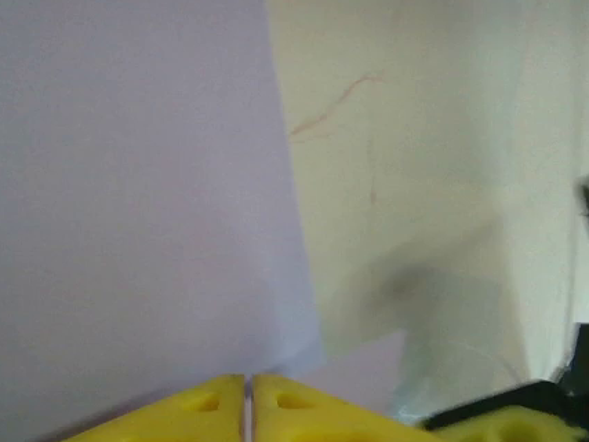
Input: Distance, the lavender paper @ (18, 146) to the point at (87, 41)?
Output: 0.020 m
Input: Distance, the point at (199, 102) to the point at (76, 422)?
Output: 0.063 m
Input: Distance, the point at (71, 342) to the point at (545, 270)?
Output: 0.320 m
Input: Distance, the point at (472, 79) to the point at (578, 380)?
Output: 0.108 m
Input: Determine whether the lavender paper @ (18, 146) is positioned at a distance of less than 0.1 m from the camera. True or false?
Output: True
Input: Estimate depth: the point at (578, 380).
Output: 0.178 m
